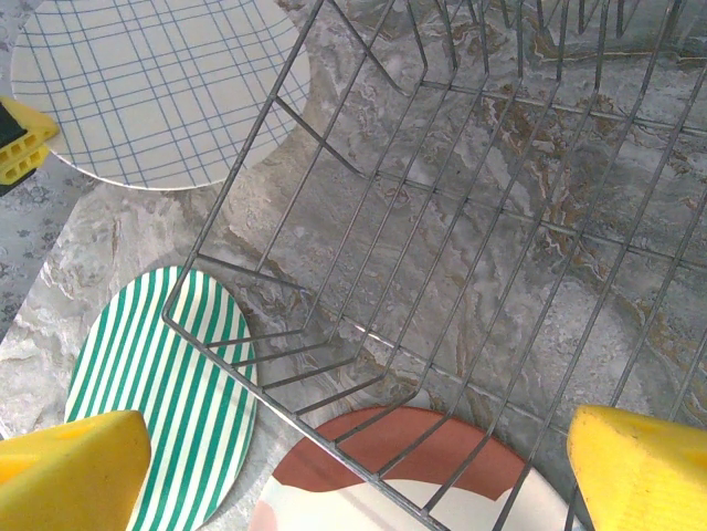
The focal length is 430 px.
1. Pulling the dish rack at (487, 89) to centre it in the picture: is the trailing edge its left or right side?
right
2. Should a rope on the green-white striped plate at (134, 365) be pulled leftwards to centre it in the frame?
no
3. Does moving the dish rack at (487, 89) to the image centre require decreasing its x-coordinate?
yes
